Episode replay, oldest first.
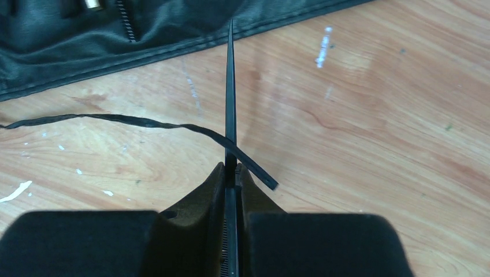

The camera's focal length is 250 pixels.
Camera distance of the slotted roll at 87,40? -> Estimated at 0.151 m.
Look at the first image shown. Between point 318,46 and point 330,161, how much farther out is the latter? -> Approximately 0.024 m.
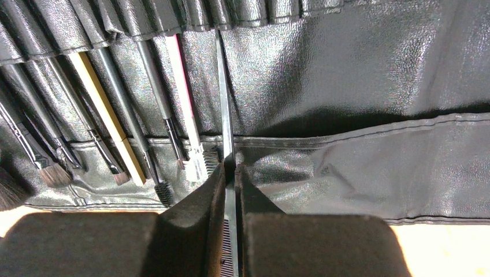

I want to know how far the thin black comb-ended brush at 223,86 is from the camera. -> Around 0.130 m.
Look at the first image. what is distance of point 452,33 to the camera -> It's about 0.157 m away.
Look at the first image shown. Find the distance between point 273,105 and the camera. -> Point 273,105 sits about 0.170 m away.
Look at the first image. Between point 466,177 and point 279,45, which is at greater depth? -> The farther one is point 466,177.
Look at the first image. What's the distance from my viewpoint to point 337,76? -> Depth: 0.164 m.
